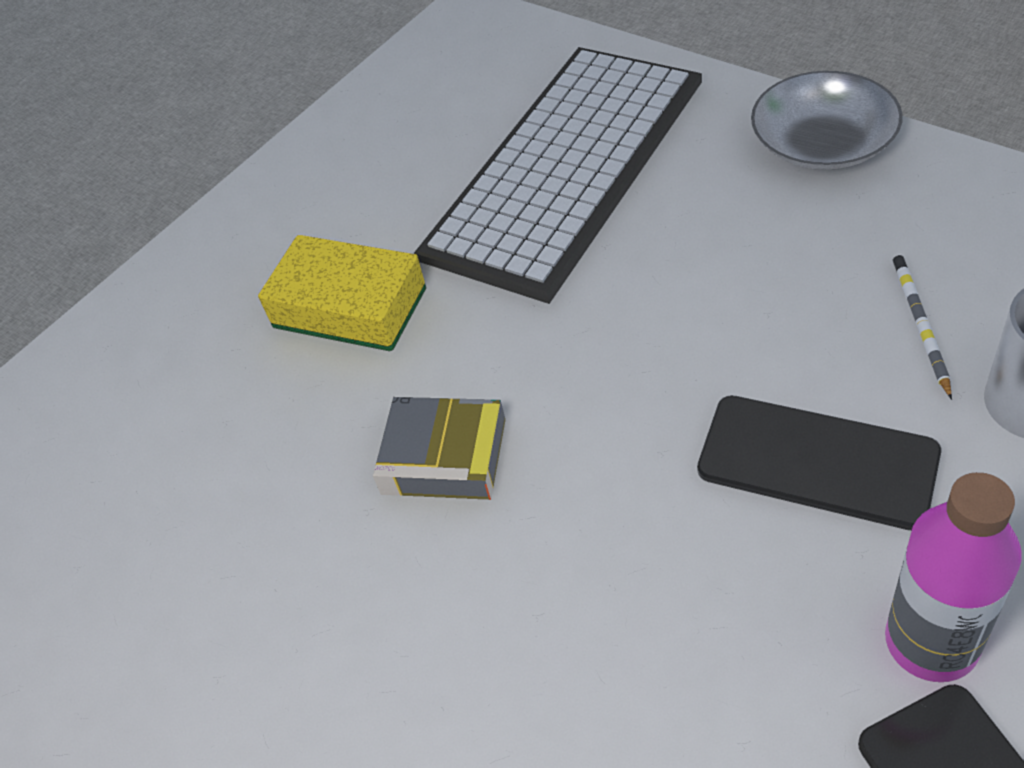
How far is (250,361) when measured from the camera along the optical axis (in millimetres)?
898

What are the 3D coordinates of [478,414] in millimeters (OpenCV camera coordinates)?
(-24, 22, 797)

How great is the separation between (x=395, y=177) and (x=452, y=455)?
0.343m

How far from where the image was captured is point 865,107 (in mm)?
964

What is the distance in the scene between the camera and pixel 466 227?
3.065 feet

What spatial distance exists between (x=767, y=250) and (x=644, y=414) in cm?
18.9

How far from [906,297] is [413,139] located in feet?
1.555

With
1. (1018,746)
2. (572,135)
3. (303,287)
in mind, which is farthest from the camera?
(572,135)

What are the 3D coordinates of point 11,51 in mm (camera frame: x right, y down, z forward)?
(-1141, -758, 2516)

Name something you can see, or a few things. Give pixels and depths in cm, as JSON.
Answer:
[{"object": "bottle", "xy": [954, 580], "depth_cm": 56.9}, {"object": "sponge", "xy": [343, 292], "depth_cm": 87.5}]

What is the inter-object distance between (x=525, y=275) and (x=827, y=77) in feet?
1.103

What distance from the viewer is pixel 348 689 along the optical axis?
0.708 meters

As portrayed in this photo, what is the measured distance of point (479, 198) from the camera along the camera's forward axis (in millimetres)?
954

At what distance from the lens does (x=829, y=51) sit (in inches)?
82.47

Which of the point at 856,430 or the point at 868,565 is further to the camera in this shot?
the point at 856,430

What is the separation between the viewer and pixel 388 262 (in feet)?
2.914

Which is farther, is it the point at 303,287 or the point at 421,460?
the point at 303,287

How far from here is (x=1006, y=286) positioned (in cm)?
83.4
